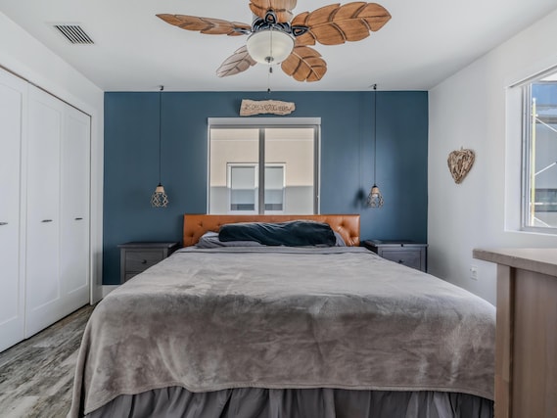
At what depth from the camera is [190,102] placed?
12.1ft

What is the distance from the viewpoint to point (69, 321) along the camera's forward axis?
115 inches

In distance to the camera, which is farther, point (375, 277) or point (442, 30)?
point (442, 30)

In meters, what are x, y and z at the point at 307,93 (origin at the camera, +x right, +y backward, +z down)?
(0.36, -3.68, -1.40)

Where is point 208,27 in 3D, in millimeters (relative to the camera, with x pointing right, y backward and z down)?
(-419, -1812, -1077)

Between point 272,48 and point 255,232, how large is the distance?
6.03 feet

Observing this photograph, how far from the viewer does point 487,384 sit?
127 centimetres

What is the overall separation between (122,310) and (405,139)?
3490mm

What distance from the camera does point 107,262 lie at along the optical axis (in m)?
3.67

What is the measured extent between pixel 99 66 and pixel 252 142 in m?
1.74

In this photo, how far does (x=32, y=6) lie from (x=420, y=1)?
270 centimetres

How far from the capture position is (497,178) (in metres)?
2.67

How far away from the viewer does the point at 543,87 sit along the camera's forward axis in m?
2.40

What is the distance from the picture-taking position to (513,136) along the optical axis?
8.41ft

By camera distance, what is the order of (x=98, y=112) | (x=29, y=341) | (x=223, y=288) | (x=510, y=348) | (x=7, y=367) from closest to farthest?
(x=510, y=348) < (x=223, y=288) < (x=7, y=367) < (x=29, y=341) < (x=98, y=112)

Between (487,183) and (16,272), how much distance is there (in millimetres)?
4071

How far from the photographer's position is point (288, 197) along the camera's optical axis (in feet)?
12.6

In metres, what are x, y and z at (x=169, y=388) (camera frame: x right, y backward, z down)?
(-0.47, -1.33, 0.78)

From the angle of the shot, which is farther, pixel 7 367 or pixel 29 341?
pixel 29 341

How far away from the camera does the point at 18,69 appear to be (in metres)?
2.39

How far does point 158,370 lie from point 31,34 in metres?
2.86

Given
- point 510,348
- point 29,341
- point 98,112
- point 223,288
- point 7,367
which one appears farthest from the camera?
point 98,112

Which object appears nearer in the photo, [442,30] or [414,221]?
[442,30]
